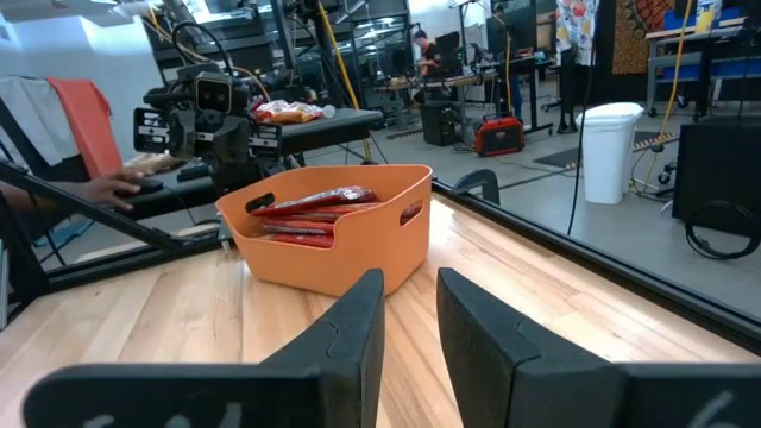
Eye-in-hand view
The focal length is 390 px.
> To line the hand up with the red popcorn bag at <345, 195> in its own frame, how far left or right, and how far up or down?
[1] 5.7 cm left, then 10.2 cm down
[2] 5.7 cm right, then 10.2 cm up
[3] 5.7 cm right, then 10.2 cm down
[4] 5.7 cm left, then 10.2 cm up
[1]
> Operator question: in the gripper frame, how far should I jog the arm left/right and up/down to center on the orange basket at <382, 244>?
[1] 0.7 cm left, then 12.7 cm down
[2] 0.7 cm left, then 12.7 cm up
[1]
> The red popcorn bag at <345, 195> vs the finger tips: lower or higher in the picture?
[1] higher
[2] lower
[1]
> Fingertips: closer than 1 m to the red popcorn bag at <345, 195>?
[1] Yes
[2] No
[1]
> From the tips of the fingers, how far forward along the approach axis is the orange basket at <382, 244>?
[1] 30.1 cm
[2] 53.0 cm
[1]
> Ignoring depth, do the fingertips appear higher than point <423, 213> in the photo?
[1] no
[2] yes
[1]
